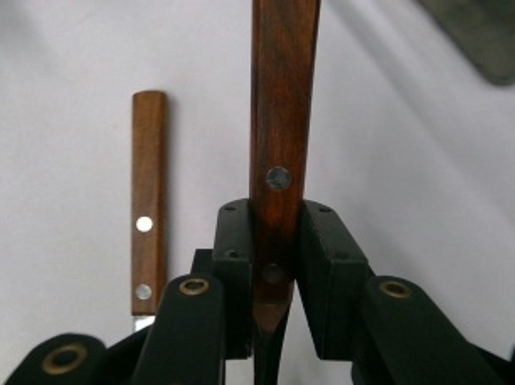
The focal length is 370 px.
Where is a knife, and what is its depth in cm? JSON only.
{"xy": [148, 274], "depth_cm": 14.6}
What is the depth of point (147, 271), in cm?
14.6
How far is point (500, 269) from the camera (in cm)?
13.6
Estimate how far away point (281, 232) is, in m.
0.091
